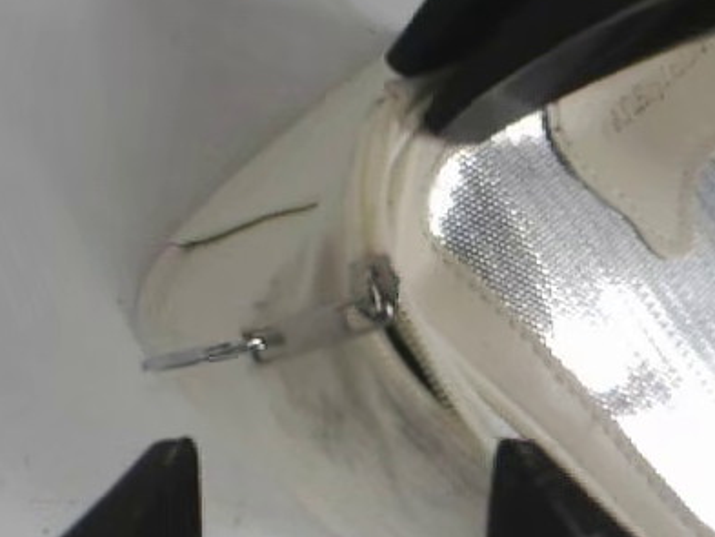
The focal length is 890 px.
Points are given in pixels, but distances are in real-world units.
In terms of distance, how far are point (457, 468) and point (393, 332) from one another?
0.101 feet

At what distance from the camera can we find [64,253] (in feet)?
0.869

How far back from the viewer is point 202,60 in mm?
299

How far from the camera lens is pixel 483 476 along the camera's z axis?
0.546ft

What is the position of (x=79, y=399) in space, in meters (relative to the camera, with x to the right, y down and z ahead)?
(-0.082, 0.038, 0.261)

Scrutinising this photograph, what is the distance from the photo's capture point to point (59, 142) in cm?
26.9

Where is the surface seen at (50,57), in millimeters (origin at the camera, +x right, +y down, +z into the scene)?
(-94, -65, 272)

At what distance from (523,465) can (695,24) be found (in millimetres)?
85

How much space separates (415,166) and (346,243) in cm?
1.9

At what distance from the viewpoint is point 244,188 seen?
262 millimetres

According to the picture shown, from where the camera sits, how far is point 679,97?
20.5 cm

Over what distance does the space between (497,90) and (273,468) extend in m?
0.153

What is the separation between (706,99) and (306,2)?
6.39 inches

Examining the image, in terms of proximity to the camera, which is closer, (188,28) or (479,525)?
(479,525)

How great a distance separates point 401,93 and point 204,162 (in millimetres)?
142

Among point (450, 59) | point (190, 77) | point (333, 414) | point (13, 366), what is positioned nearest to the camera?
point (450, 59)

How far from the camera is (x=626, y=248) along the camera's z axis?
0.622 ft

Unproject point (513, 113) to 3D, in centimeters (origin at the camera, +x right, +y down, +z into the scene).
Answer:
(2.9, -2.9, 16.8)

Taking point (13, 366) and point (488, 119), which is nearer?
point (488, 119)

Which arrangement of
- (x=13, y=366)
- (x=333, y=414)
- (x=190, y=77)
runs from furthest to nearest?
(x=190, y=77) → (x=13, y=366) → (x=333, y=414)

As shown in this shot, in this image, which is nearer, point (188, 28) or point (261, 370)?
point (261, 370)

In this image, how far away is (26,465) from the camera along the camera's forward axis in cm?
25.1

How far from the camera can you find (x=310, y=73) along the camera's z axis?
32.1 centimetres
